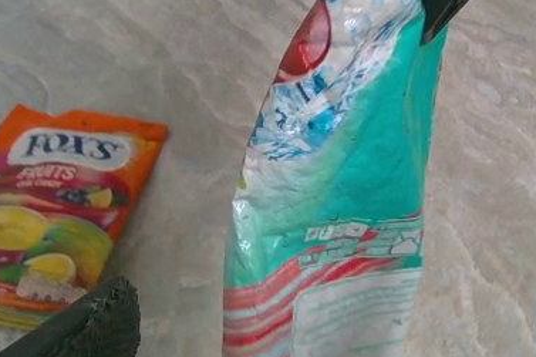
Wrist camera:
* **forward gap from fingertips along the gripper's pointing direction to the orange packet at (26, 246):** 0.20 m
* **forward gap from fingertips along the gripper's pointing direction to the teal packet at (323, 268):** 0.02 m
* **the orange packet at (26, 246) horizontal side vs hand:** Left
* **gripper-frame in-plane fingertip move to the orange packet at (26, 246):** 0.20 m left / 0.16 m down
